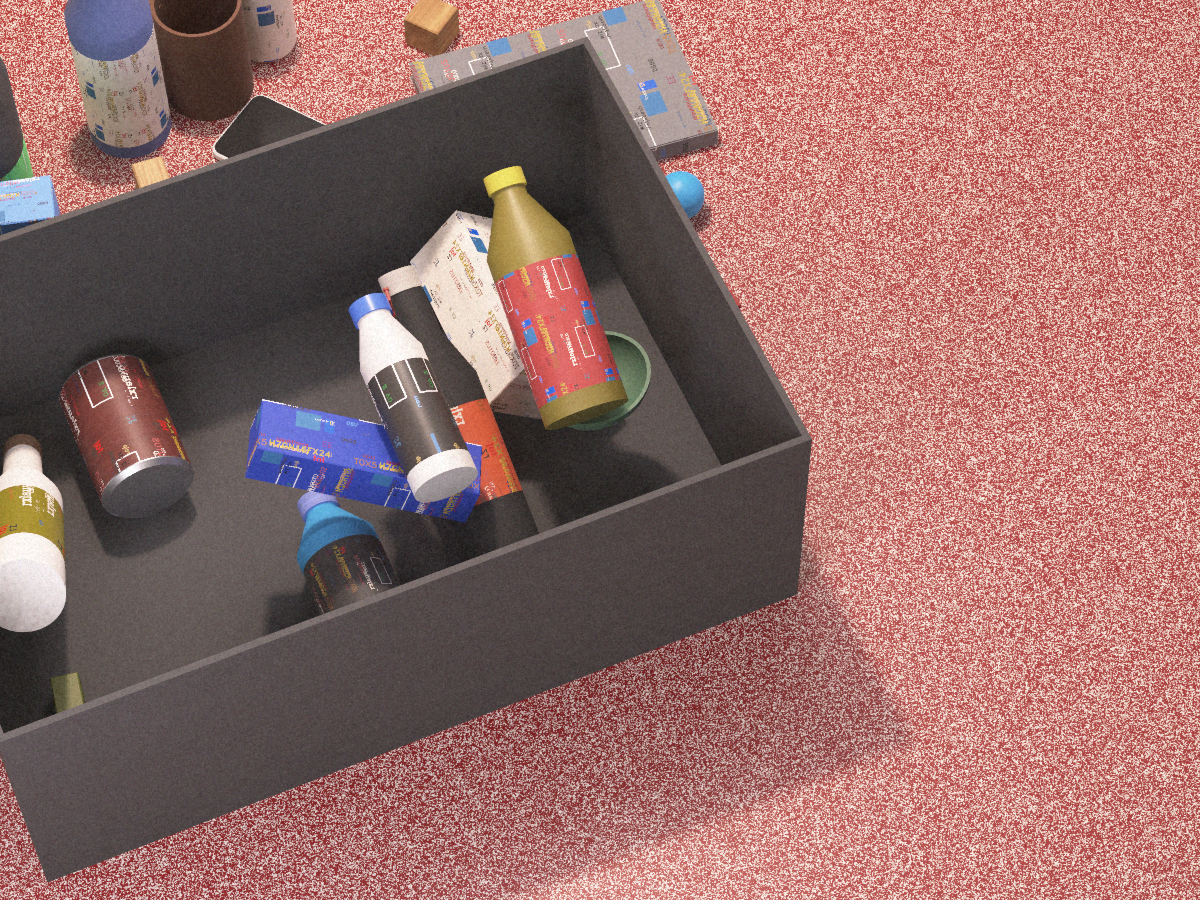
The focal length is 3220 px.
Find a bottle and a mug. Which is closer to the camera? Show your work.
Bottle: pixel (410, 403), depth ≈ 232.7 cm
Mug: pixel (203, 56), depth ≈ 263.6 cm
Depths: 232.7 < 263.6
Answer: bottle
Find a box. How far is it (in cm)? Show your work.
Pixel: (342, 460)
Opposite edges: (357, 499), (372, 423)
Size in the image = √((372 - 357)² + (499 - 423)²) = 77 px
Actual size ≈ 5.7 cm
Depth = focal length × actual size / size in the image = 3220 × 5.7 / 77 = 238.4 cm
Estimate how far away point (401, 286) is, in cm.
244.7
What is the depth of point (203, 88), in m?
2.67
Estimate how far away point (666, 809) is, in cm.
236.2
